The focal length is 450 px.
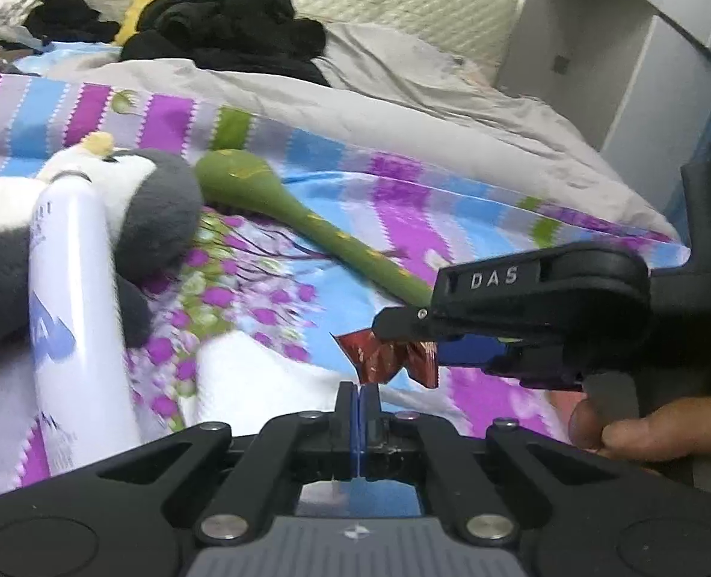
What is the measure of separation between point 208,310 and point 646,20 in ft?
7.034

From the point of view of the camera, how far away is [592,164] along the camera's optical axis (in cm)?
99.9

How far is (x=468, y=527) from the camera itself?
5.7cm

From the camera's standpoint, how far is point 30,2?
1.099m

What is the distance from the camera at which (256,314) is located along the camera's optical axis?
0.376m

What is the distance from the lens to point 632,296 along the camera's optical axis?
101 mm

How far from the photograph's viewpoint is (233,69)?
805mm

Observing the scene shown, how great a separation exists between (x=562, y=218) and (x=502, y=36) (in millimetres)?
1539

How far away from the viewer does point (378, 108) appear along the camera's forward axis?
0.668 m

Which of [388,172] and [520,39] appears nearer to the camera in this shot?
[388,172]

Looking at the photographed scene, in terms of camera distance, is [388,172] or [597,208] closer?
[388,172]

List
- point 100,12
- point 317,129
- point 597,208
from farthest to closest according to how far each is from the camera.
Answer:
point 100,12, point 597,208, point 317,129

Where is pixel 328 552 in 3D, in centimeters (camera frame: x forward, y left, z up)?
(5.3, 0.4, -3.6)

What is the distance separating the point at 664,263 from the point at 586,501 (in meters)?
0.869

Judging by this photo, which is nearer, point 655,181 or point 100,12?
point 100,12

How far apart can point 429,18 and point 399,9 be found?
5.61 inches

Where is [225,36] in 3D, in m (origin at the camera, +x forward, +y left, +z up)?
(0.823, 0.277, 0.533)

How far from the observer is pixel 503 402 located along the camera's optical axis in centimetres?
36.9

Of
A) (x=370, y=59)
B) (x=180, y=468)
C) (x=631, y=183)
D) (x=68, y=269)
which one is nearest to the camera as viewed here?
(x=180, y=468)

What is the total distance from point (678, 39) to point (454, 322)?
7.542 feet

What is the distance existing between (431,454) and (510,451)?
0.63 inches

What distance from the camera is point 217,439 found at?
0.089m

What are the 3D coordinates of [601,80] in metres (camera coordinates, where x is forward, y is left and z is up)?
(1.755, -1.172, 0.993)
